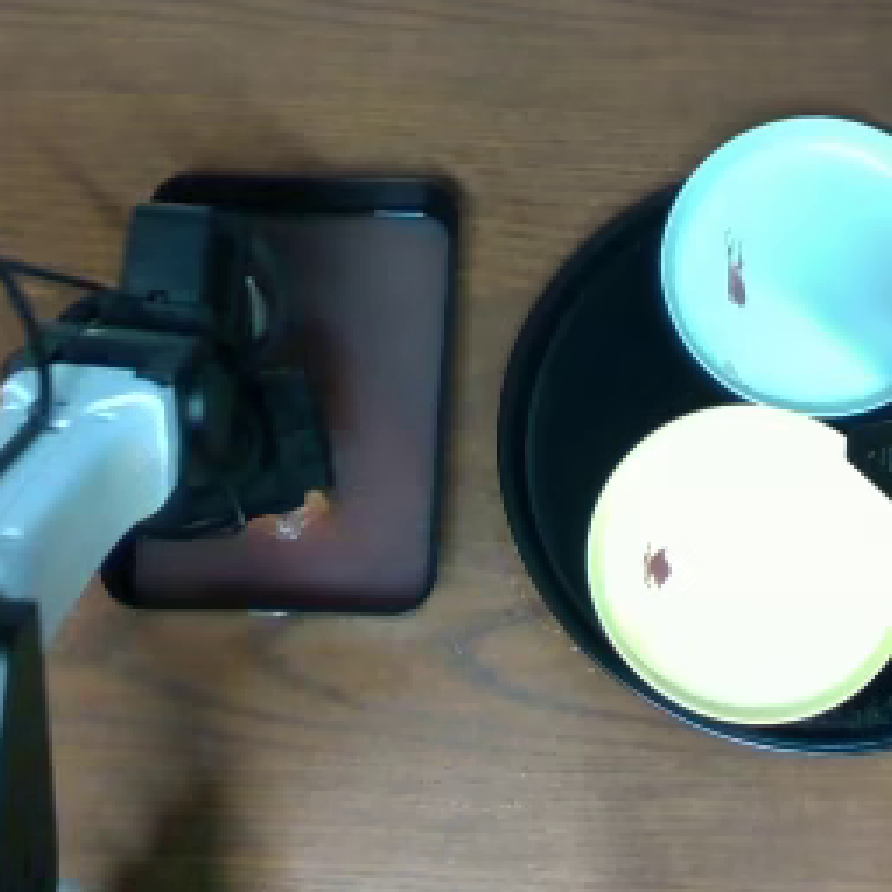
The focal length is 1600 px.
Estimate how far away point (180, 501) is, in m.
0.83
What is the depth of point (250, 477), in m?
0.79
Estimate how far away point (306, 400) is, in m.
0.83
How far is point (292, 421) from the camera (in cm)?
82.7
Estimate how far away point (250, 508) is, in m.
0.82
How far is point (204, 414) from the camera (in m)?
0.66
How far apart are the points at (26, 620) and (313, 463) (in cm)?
36.3
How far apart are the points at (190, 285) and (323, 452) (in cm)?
13.7
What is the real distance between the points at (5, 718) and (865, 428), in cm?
38.4
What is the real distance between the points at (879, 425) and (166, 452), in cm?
29.7
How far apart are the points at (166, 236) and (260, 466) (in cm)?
13.5
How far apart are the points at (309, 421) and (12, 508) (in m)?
0.30
